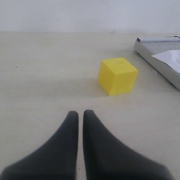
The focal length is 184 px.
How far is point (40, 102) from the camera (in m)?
0.356
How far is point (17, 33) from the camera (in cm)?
59.7
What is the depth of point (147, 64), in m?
0.543
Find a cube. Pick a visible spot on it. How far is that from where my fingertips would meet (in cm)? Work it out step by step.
Where the fingertips would meet: at (83, 130), depth ≈ 12.0 cm
Cube: at (117, 76), depth ≈ 37.4 cm
Forward = object depth − fingertip depth = 37.4 − 12.0 = 25.4 cm
Right of the fingertips ≈ 7.3 cm
Down from the fingertips ≈ -4.3 cm
Total distance = √(forward² + right² + down²) = √(25.4² + 7.3² + (-4.3)²) = 26.8 cm
